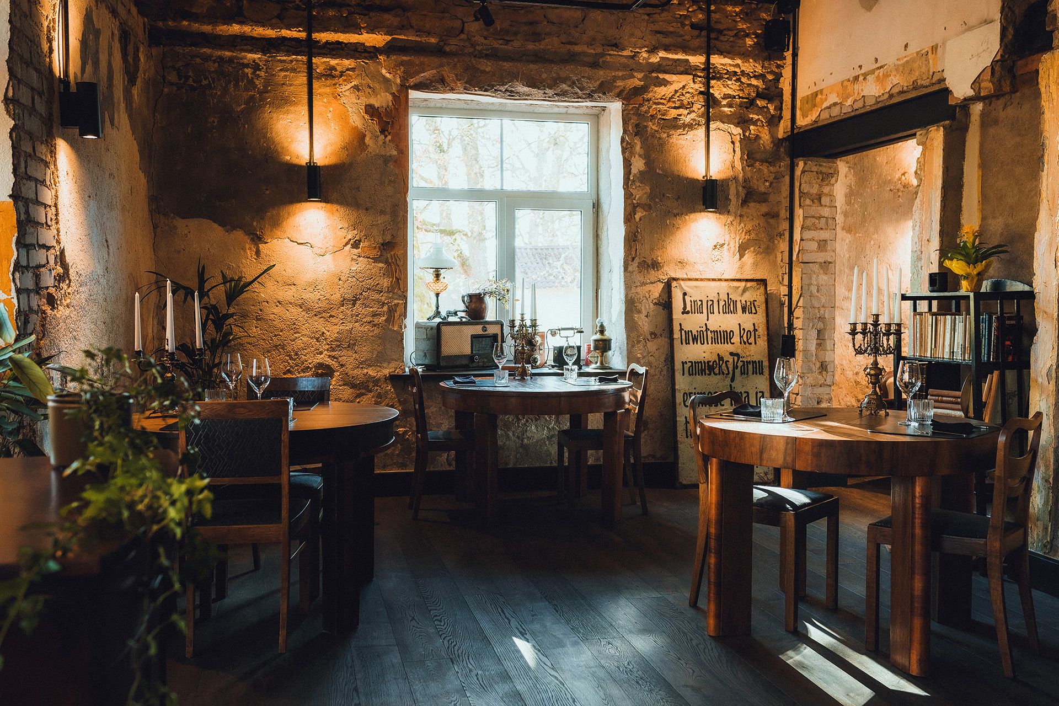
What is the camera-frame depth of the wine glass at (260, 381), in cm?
338.3
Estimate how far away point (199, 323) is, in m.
3.06
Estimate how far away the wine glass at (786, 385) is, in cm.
321.1
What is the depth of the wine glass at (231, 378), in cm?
322.1
